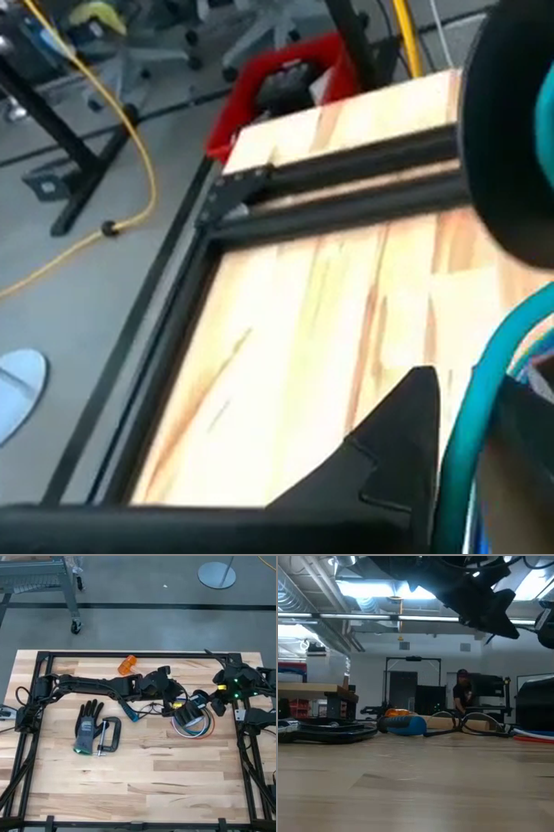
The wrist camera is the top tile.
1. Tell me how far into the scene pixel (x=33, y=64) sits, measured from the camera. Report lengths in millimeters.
about 3751 millimeters
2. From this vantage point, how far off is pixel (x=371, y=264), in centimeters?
about 40.9 centimeters
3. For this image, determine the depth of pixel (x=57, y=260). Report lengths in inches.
about 97.6 inches
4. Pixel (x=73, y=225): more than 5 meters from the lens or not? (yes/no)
no
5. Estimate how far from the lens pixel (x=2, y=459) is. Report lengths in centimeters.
about 182.7 centimeters
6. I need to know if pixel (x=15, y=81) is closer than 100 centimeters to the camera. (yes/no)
no
